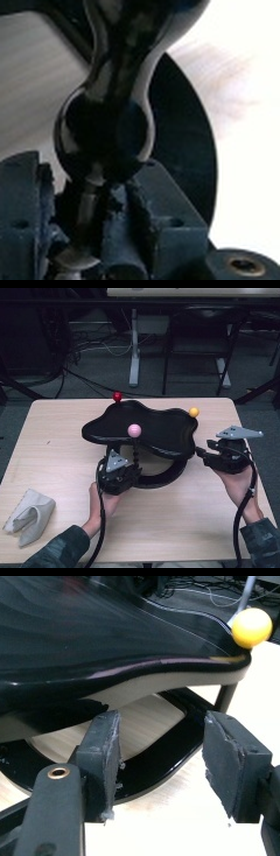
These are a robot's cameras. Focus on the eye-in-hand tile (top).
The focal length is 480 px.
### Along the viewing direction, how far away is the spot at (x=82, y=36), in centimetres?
28 centimetres

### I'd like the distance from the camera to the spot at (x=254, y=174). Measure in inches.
10 inches

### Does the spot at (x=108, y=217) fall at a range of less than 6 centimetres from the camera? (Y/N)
N

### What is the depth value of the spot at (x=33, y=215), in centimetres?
8 centimetres

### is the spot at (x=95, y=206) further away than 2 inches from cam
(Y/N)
Y

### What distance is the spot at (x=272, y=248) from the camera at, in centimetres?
21 centimetres

